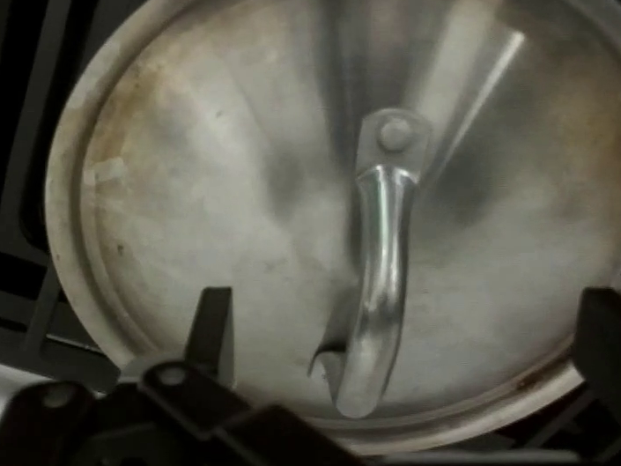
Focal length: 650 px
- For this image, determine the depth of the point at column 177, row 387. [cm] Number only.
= 11.0
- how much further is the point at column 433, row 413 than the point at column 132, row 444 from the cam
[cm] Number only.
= 11.4
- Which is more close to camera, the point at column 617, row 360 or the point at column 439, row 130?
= point at column 617, row 360
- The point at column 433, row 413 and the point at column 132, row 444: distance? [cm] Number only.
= 13.8
